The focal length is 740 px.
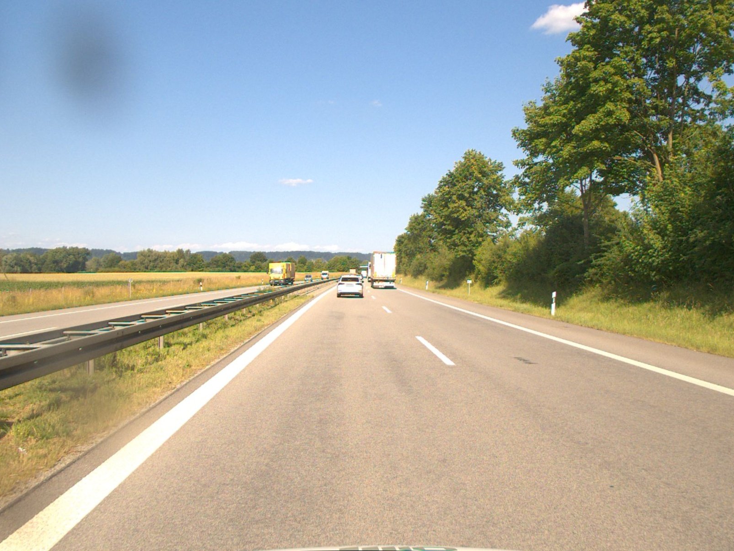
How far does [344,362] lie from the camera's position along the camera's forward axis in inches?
509

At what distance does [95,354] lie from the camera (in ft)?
30.6

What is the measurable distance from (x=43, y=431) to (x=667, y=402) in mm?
7199

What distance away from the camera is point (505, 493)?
5.25 m

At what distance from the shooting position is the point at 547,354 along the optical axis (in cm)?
1478

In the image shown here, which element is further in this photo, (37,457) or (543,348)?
(543,348)

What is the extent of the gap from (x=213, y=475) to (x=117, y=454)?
41.4 inches

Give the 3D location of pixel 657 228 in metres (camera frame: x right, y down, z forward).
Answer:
(10.71, -1.65, 27.46)

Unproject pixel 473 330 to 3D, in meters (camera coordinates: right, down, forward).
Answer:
(2.95, 1.46, 20.59)

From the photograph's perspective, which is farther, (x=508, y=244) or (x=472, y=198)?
(x=472, y=198)

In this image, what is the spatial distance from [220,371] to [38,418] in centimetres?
414

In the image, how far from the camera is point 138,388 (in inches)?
366

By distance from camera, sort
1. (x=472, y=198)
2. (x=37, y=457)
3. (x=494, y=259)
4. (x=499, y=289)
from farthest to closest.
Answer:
(x=472, y=198) → (x=494, y=259) → (x=499, y=289) → (x=37, y=457)

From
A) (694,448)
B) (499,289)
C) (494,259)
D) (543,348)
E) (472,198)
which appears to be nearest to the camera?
(694,448)

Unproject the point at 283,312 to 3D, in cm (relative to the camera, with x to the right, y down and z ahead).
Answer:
(-316, 135, 2799)

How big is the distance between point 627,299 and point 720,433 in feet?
79.4

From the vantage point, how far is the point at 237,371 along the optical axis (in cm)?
1154

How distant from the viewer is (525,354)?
1465 centimetres

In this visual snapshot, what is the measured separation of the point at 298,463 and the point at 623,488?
2.49 meters

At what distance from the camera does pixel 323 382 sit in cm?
1052

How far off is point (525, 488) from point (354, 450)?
1.63 meters

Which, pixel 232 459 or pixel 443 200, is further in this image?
pixel 443 200

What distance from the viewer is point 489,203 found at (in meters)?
75.9
